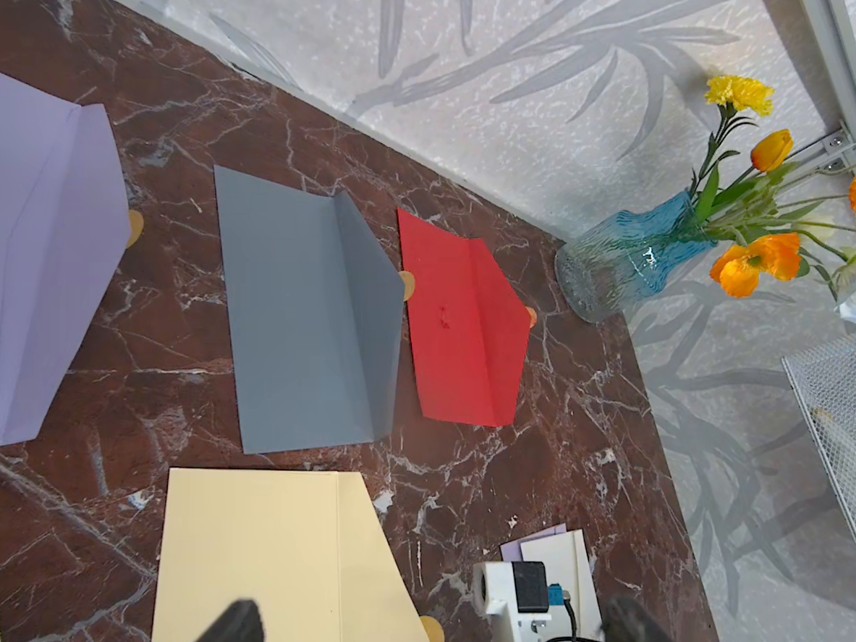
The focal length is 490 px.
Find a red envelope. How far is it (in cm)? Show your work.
Pixel: (467, 315)
Edge pixels: (461, 238), (480, 425)
Apparent size = sqrt((480 - 461)**2 + (425 - 238)**2) = 188 px
True size ~ 21.6 cm
Distance = focal length * true size / apparent size = 490 * 21.6 / 188 = 56.3 cm
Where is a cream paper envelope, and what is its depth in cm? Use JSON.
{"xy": [274, 538], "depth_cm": 32.1}
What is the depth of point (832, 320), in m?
0.718
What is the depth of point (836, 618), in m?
0.666
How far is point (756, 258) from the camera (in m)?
0.464
